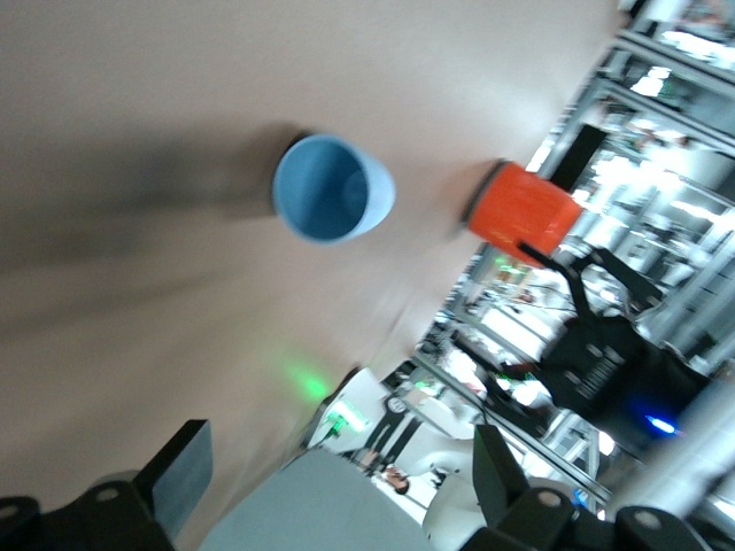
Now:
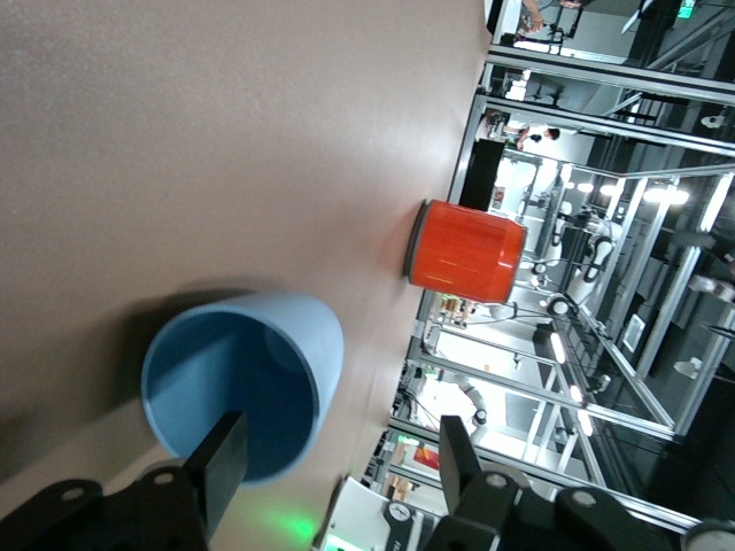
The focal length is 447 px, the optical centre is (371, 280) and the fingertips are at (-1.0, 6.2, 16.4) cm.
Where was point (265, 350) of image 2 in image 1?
[339, 196]
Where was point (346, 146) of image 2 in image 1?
[435, 82]
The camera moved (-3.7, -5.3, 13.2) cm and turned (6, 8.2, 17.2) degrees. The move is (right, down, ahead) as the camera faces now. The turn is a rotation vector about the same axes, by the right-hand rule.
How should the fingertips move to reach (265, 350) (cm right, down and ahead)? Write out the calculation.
Same point in image 1: (339, 196)
Lens distortion: small
Corrected for the turn = (339, 196) rotated by (-6, -8.2, -17.2) degrees = (258, 265)
Disparity in y = 265 - 350 = -85 px
Pixels from centre = 265 - 280 = -15 px
Depth = (focal length × move down - pixels from centre × move ahead) / disparity = (447 × (-5.3) - (-15) × 13.2) / (-85) = (-2369.1 - (-198)) / (-85) = -2171.1 / (-85) = 25.5 cm
Right of the camera = (x - centre x) × depth / focal length = (265 - 371) × 25.5 / 447 = -6.0 cm
Down from the camera = (y - centre y) × depth / focal length = (350 - 280) × 25.5 / 447 = 4.0 cm
Offset = (right, down, depth) - fingertips = (-6.0, 4.0, 25.5) - (-1.0, 6.2, 16.4) = (-5.0, -2.2, 9.1) cm
If I closed now, would that point be between the fingertips? no
